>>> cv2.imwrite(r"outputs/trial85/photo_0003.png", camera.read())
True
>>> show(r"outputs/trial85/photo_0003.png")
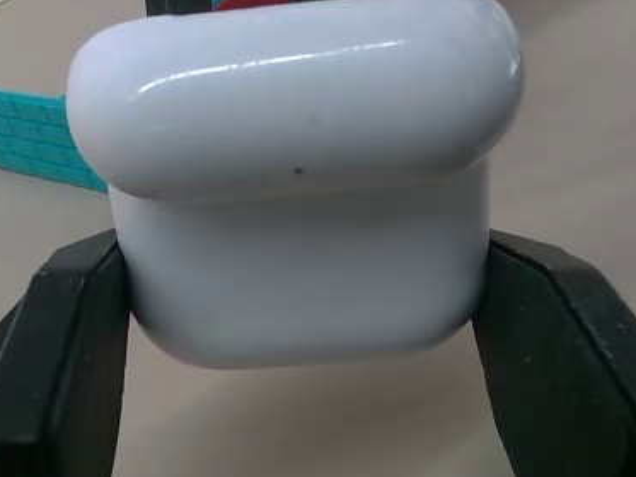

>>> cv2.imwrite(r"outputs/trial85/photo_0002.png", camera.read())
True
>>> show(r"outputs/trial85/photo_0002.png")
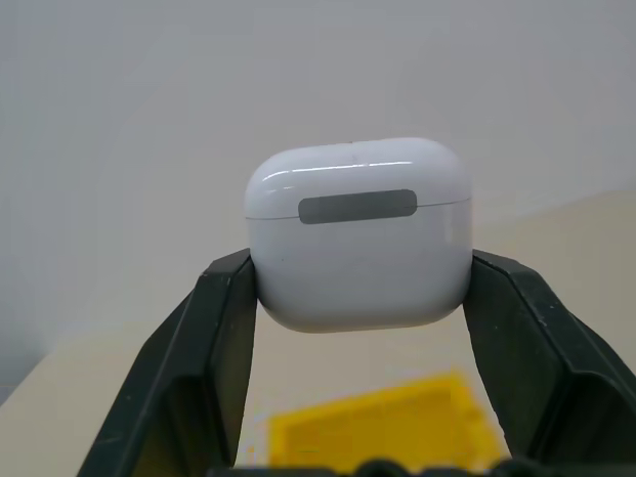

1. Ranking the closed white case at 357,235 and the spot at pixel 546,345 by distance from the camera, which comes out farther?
The closed white case at 357,235.
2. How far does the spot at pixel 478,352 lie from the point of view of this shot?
About 0.085 m.
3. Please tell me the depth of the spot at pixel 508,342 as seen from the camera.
About 0.073 m.
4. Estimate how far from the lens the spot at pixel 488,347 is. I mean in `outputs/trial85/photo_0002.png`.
About 0.081 m.
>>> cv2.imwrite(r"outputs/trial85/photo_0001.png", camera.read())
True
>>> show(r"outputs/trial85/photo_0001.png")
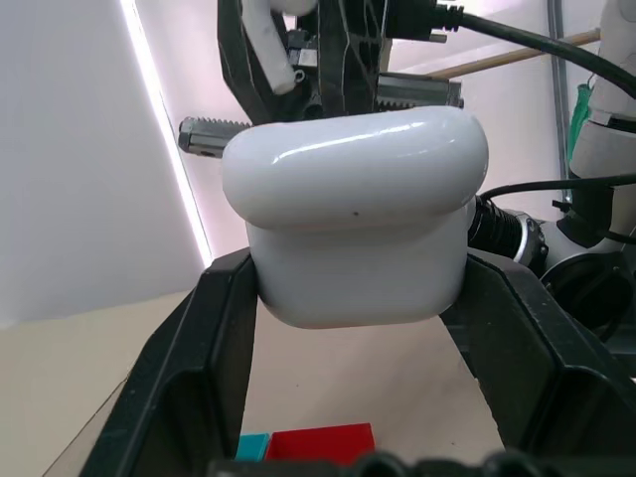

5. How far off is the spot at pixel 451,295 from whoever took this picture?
About 0.088 m.
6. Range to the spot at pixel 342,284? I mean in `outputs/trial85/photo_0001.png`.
About 0.089 m.
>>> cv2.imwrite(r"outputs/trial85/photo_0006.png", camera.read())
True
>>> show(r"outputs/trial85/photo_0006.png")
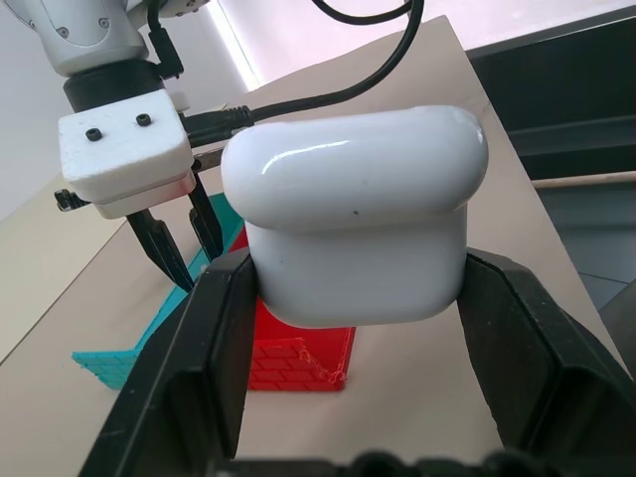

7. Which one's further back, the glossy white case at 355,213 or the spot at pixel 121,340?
The spot at pixel 121,340.
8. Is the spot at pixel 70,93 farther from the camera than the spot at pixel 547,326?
Yes.
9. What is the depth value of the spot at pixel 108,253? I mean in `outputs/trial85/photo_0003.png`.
About 0.085 m.
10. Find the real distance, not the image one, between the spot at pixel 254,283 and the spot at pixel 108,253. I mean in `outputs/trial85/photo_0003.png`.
About 0.019 m.
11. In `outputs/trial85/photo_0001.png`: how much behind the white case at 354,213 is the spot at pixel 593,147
About 0.197 m.
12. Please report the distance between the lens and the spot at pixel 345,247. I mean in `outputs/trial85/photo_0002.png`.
About 0.086 m.
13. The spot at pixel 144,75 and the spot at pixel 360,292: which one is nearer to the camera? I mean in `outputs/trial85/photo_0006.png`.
The spot at pixel 360,292.
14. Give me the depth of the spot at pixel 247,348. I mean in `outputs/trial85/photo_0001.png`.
About 0.085 m.
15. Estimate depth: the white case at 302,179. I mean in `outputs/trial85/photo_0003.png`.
About 0.073 m.
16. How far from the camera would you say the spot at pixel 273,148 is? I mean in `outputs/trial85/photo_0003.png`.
About 0.070 m.
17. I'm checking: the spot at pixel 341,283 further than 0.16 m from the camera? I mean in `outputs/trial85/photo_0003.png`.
No.
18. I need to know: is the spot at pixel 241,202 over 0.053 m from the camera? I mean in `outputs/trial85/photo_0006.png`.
Yes.
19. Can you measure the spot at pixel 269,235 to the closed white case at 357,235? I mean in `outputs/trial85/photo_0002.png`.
About 0.019 m.
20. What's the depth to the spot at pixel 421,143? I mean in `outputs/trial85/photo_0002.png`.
About 0.086 m.
